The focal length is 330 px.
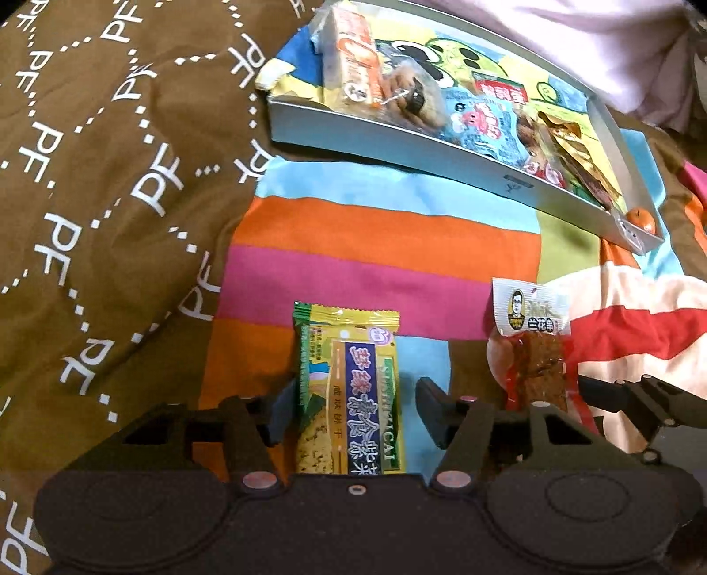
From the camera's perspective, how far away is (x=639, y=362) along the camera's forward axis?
18.8 centimetres

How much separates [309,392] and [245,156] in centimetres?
14.8

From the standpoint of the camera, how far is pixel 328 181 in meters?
0.20

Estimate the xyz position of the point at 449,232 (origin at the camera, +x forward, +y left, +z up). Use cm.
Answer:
(19.5, -5.7, 4.4)

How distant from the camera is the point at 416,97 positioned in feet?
0.53

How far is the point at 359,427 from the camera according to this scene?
139mm

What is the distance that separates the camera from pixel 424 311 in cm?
18.5

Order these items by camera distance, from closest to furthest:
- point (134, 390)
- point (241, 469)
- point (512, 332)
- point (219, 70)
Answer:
point (241, 469)
point (134, 390)
point (219, 70)
point (512, 332)

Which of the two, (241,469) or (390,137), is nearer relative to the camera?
(241,469)

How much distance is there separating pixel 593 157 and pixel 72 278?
0.45 meters

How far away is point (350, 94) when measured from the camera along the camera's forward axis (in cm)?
16.8

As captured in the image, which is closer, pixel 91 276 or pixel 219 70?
pixel 91 276

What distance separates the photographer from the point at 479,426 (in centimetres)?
8.1

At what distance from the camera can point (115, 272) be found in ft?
0.40

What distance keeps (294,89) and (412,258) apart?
0.13 metres

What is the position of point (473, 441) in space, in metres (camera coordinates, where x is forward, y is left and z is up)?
(0.074, -0.029, -0.034)

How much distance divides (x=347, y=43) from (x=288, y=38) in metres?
0.04

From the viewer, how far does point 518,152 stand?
0.646 feet

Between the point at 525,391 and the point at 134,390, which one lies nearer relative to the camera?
the point at 134,390

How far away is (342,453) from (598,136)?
1.420ft

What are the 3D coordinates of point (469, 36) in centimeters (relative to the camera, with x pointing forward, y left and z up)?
(27.3, -13.0, 31.2)

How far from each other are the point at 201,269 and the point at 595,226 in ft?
0.91

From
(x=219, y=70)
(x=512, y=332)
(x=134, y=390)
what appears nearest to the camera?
(x=134, y=390)
